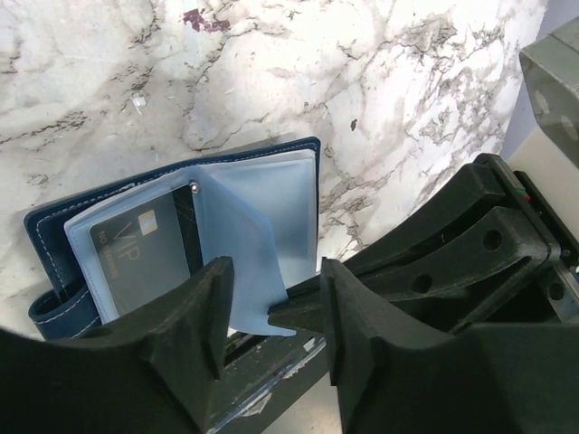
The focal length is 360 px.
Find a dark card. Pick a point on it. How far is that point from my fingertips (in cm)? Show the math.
Where the fingertips would meet: pixel (276, 266), depth ≈ 14.9 cm
Dark card: pixel (147, 248), depth ≈ 17.2 cm
Forward = object depth - fingertip depth = 17.2 - 14.9 = 2.3 cm
Right of the fingertips ≈ -6.4 cm
Down from the fingertips ≈ -0.6 cm
Straight-line distance = sqrt(forward^2 + right^2 + down^2) = sqrt(2.3^2 + (-6.4)^2 + (-0.6)^2) = 6.8 cm
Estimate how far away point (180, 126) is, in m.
0.177
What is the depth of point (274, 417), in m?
0.363
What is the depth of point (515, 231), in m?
0.125
